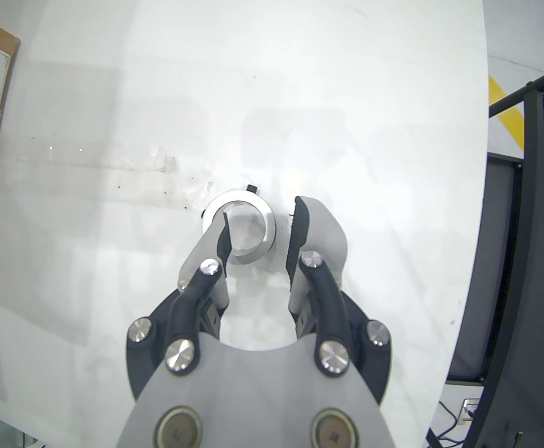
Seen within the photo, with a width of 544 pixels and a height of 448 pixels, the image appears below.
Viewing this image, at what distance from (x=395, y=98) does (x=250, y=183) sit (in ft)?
0.381

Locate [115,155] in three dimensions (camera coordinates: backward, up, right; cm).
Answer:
(-15.1, 4.6, -11.3)

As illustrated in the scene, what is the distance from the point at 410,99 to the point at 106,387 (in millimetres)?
333

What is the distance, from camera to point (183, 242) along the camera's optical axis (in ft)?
0.494

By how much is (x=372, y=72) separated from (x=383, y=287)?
0.150 m

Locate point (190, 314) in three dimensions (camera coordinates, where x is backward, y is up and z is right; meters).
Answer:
(-0.067, -0.033, -0.025)

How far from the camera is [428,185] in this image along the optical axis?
133mm

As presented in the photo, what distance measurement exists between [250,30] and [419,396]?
30.3 centimetres

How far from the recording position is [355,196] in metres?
0.138

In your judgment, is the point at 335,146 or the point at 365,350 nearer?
the point at 365,350

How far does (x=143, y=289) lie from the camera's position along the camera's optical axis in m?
0.155

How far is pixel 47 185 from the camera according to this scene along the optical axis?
0.156 metres

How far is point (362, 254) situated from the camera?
140 mm

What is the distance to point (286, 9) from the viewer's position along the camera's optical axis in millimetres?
134

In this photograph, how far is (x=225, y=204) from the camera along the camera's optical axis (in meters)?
0.138

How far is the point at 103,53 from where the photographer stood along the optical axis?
0.477ft

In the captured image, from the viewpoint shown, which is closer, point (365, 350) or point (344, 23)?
point (365, 350)

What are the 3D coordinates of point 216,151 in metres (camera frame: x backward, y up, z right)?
(-0.145, 0.046, -0.035)

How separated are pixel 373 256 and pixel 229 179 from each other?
11.5cm

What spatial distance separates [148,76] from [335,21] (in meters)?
0.141

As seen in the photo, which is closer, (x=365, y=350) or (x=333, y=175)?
(x=365, y=350)
